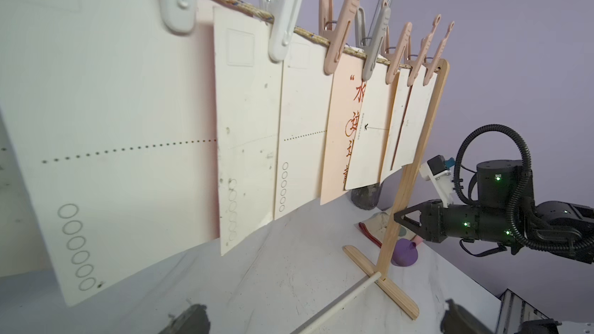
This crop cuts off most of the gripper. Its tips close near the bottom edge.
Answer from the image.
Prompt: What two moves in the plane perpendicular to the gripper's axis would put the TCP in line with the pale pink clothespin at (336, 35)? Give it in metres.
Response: Move 0.005 metres to the right and 0.101 metres up.

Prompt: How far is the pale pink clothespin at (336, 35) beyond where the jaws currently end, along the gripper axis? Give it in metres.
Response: Close to 0.164 metres.

